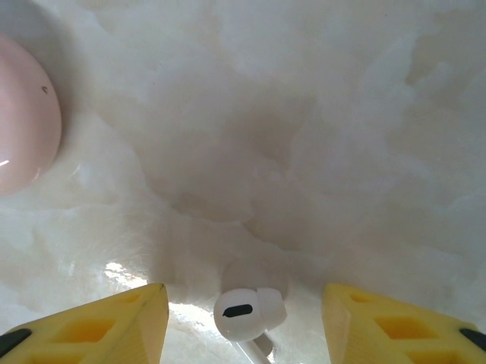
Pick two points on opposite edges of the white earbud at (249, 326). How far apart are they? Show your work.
Actual size ~ 1.9 cm
Endpoints: (216, 326), (277, 326)
Size in the image = 277 - 216 = 61 px
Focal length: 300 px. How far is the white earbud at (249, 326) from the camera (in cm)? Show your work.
Depth = focal length * actual size / size in the image = 300 * 1.9 / 61 = 9.3 cm
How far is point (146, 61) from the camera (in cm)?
8.9
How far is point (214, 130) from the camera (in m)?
0.091
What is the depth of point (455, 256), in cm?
9.1
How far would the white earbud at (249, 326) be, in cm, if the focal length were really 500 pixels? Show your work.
Depth = focal length * actual size / size in the image = 500 * 1.9 / 61 = 15.6 cm
